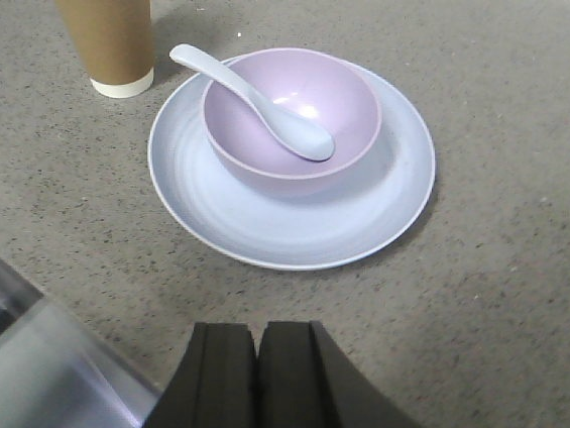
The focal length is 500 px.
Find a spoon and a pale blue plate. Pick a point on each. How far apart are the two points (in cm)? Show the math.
Spoon: pixel (257, 99), depth ≈ 40.4 cm
Pale blue plate: pixel (238, 216), depth ≈ 38.3 cm
Difference in the image plane ≈ 9.6 cm
Depth difference = 40.4 − 38.3 = 2.1 cm
Total distance = √(difference in the image plane² + depth difference²) = √(9.6² + 2.1²) = 9.8 cm
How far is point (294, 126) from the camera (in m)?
0.42
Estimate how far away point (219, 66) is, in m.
0.39
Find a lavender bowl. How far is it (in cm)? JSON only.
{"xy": [237, 137], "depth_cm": 40.8}
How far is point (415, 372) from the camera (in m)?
0.33
